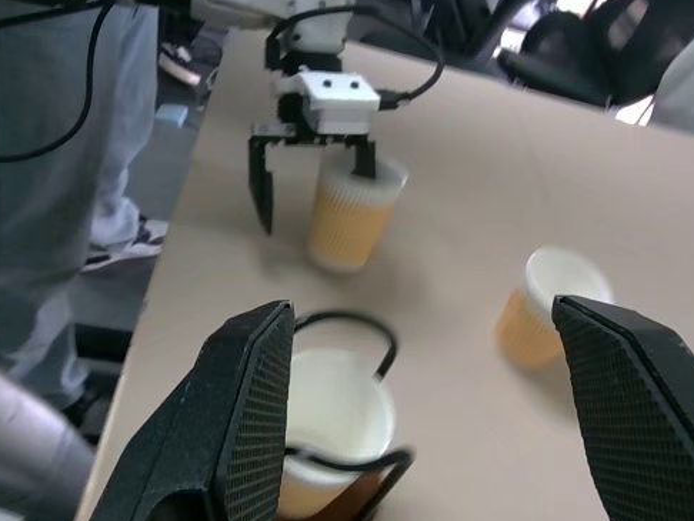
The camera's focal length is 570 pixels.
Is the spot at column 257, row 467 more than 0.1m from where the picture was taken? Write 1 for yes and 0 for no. 0
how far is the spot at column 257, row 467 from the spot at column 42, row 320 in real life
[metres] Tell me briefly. It's about 0.95m.
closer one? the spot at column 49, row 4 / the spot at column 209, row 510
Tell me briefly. That's the spot at column 209, row 510.
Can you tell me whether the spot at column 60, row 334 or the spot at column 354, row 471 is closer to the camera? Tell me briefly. It's the spot at column 354, row 471.
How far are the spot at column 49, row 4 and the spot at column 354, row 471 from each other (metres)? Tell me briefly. Straight line: 0.37m.
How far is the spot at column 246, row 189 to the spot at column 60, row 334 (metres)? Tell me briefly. Roughly 0.65m.
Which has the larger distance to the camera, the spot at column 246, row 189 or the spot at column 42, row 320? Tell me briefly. That would be the spot at column 42, row 320.
